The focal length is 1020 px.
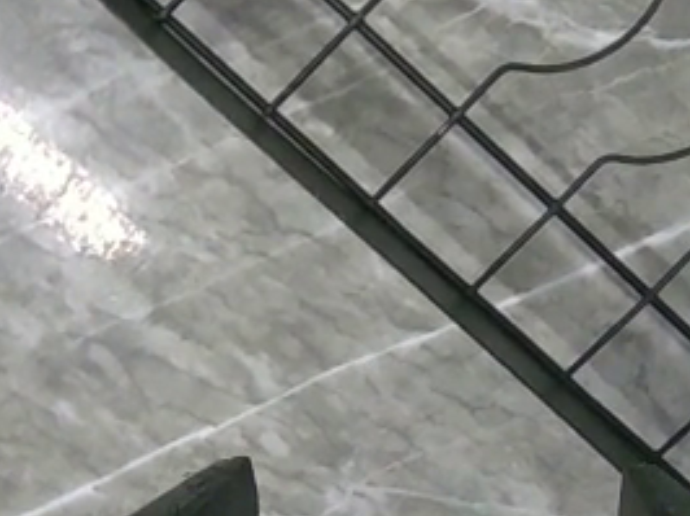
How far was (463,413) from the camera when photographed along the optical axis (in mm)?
304

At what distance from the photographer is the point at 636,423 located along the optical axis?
29.9 centimetres

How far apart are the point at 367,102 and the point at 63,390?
12.6 centimetres

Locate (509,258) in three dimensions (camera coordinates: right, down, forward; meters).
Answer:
(0.046, 0.000, 0.285)

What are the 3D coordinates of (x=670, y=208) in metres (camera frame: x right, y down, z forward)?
(0.094, -0.015, 0.290)

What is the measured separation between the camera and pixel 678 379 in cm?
29.6

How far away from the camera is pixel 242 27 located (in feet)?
0.98

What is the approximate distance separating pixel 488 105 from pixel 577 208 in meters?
0.04

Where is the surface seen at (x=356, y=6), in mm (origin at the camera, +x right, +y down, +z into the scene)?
(4, -70, 294)

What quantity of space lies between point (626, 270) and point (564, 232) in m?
0.03

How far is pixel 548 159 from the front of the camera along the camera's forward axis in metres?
0.29

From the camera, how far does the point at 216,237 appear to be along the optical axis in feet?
1.00

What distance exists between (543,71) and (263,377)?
12.1 cm

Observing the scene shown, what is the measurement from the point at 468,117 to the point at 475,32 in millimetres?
24

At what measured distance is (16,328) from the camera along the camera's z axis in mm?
316

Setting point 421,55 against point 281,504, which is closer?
point 421,55

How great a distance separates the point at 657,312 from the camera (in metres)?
0.29

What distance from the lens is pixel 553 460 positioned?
0.994 ft

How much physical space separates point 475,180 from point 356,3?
0.06m
